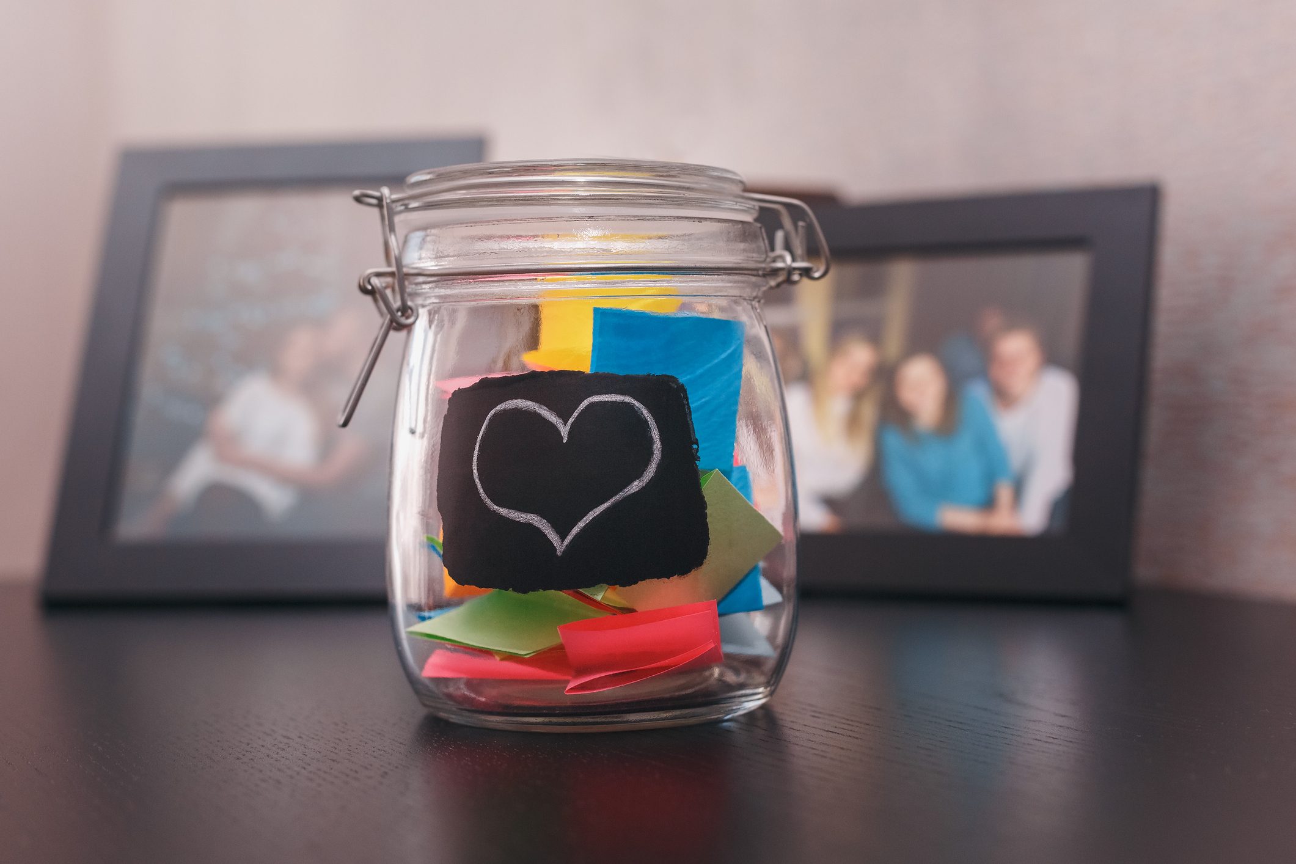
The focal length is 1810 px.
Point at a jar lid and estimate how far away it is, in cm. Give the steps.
Pixel: (569, 202)
Edges: (387, 245), (810, 210)
Apparent span = √((810 - 387)² + (245 - 210)²) = 424 px
True span ≈ 10.5 cm
Depth = focal length · true span / apparent span = 1810 · 10.5 / 424 = 44.8 cm
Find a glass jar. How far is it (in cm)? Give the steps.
Pixel: (587, 443)
Edges: (575, 164), (603, 727)
Apparent span = √((603 - 575)² + (727 - 164)²) = 564 px
True span ≈ 13.8 cm
Depth = focal length · true span / apparent span = 1810 · 13.8 / 564 = 44.3 cm
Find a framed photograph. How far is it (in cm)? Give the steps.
Pixel: (234, 380)
Edges: (184, 597), (285, 146)
Apparent span = √((285 - 184)² + (597 - 146)²) = 462 px
True span ≈ 18.4 cm
Depth = focal length · true span / apparent span = 1810 · 18.4 / 462 = 72.1 cm
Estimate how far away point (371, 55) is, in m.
1.00
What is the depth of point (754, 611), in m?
0.46
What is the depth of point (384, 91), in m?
1.00
